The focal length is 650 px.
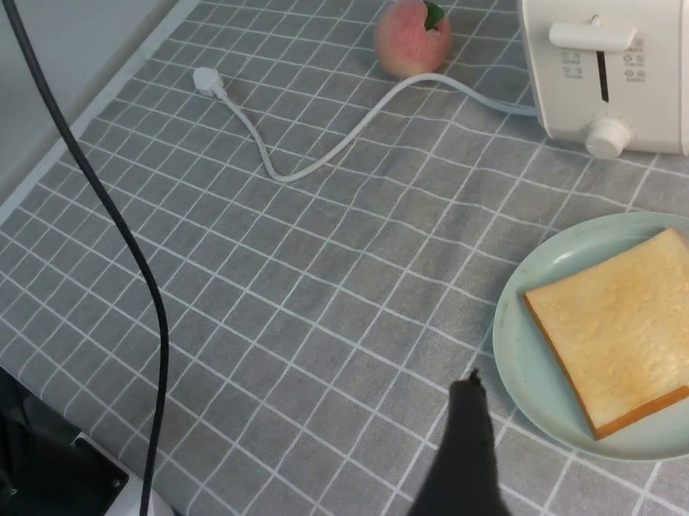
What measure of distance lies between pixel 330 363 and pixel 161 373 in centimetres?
16.5

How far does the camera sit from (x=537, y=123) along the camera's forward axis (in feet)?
1.913

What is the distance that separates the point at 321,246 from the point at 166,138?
1.074 feet

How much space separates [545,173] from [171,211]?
0.416m

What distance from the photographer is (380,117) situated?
0.679 meters

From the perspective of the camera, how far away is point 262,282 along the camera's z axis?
0.623m

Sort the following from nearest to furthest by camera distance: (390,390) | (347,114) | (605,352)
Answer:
1. (605,352)
2. (390,390)
3. (347,114)

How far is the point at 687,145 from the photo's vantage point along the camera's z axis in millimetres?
467

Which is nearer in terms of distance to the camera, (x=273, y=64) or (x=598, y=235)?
(x=598, y=235)

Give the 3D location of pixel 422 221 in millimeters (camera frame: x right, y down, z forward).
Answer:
(69, -33, 577)

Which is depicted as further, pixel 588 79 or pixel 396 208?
pixel 396 208

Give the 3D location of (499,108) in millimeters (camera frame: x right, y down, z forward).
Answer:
(145, -140, 605)

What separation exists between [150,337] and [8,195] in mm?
442

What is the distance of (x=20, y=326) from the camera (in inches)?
29.36

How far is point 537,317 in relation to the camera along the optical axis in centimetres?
44.8

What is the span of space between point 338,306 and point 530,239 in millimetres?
172

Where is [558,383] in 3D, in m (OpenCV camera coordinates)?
(0.145, 0.085, 0.433)

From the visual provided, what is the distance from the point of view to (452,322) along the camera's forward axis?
507mm

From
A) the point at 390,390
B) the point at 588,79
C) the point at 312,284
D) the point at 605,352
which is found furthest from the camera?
the point at 312,284

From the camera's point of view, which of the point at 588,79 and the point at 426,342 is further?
the point at 426,342

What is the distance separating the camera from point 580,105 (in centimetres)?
48.2

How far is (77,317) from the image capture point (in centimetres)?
71.2

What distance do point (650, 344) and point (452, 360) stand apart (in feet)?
0.470
